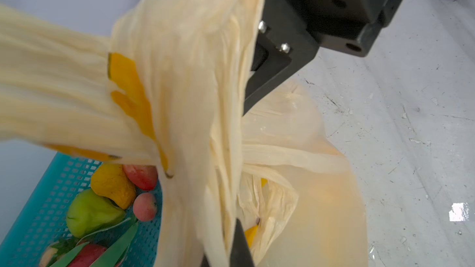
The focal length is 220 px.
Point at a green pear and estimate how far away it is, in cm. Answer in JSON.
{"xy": [92, 213], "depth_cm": 36.6}
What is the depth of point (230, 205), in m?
0.069
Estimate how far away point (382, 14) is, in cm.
9.4
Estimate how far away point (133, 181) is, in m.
0.381
